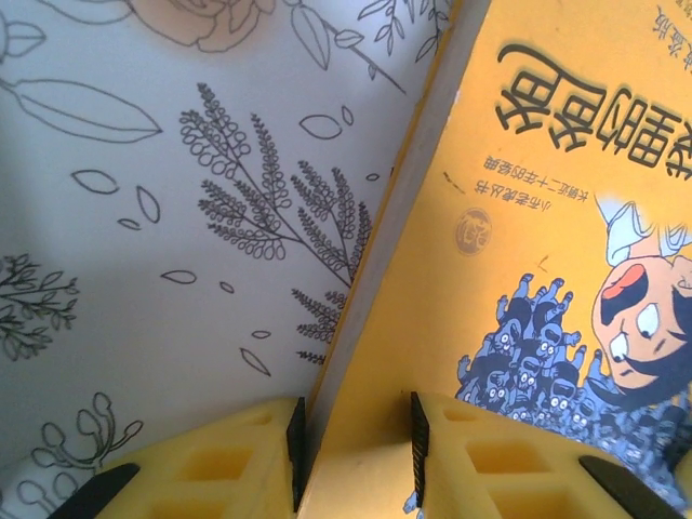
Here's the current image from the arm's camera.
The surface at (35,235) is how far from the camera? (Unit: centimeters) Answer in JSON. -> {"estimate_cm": 6.8}
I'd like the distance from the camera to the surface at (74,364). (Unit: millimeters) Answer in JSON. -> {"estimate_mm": 74}
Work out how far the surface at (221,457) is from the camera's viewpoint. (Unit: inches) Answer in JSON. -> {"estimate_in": 2.8}
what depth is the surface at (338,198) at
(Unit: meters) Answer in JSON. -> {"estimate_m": 0.090}
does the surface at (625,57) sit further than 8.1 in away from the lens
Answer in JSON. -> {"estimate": false}
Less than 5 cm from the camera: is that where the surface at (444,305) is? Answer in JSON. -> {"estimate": false}
